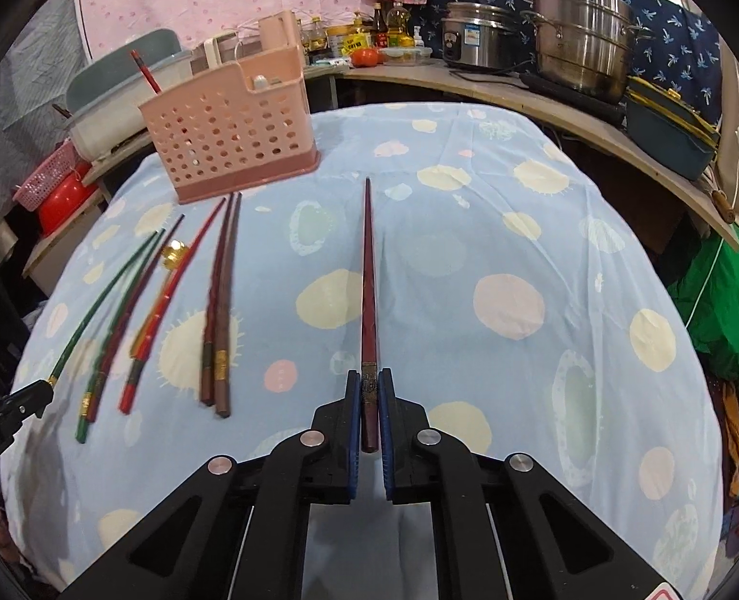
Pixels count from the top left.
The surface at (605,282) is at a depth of 16.4 cm.
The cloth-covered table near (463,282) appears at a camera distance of 18.0 cm.
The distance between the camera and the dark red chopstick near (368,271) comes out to 18.4 cm.
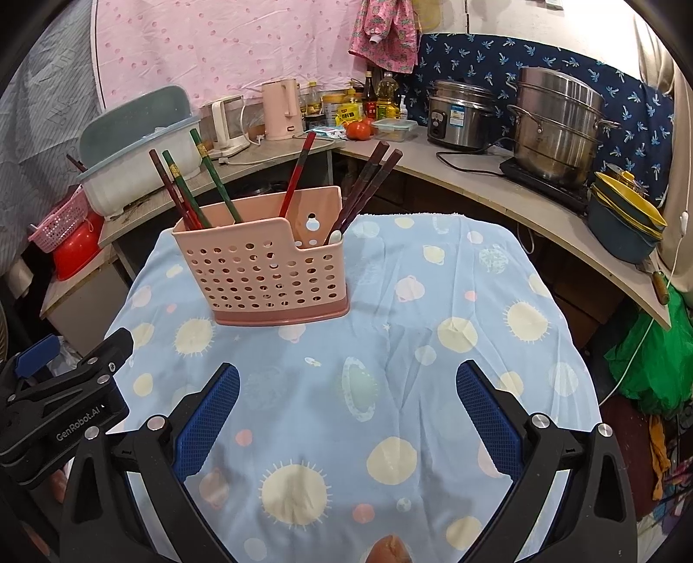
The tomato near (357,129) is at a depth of 86.5 cm.
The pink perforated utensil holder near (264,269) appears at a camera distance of 27.5 cm.
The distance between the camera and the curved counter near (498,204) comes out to 51.3 cm.
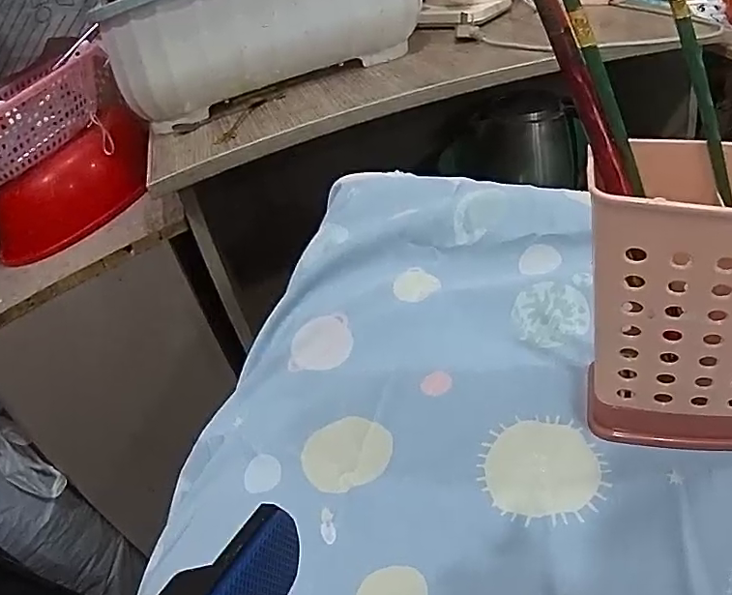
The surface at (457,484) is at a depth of 29.3 cm.
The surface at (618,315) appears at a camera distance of 24.7 cm.
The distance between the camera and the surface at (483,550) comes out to 26.1 cm.
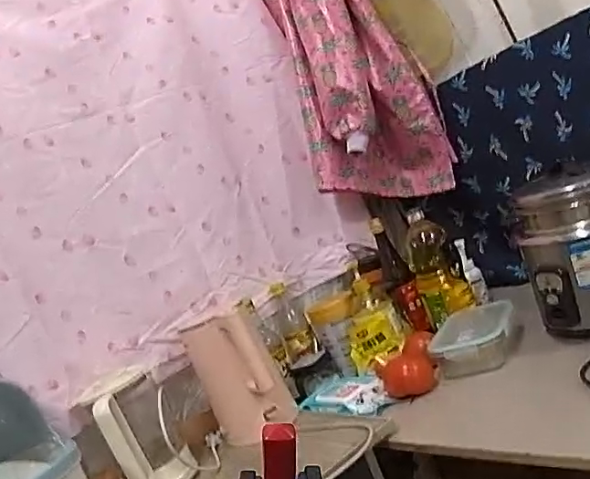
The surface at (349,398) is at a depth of 98.1 cm.
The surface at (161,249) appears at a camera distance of 110.9 cm.
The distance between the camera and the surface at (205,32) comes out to 129.4 cm.
